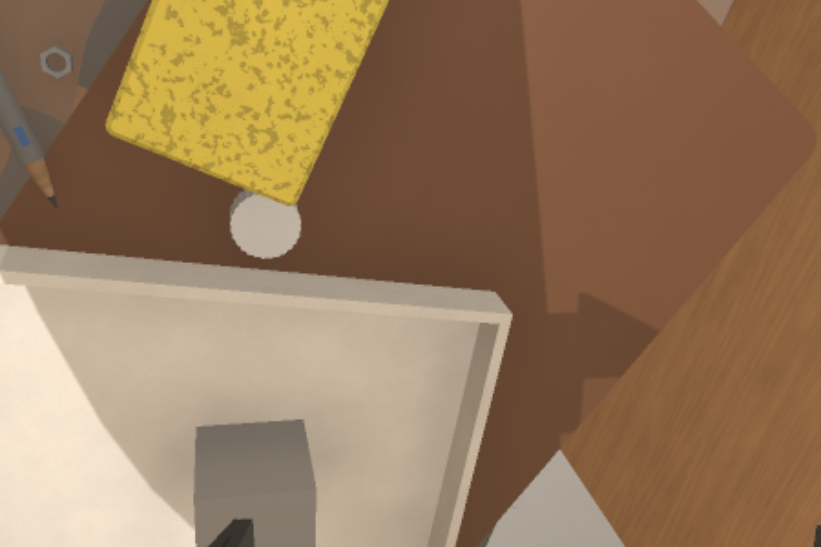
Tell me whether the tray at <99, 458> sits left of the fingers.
Yes.
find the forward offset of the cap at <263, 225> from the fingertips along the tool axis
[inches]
8.5 inches.
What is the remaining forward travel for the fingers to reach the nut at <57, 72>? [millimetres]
199 millimetres.
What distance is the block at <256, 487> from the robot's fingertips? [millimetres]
234 millimetres.
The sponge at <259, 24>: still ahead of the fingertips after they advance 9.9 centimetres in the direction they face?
Yes.
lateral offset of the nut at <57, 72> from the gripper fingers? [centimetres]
Left 15.7 centimetres.
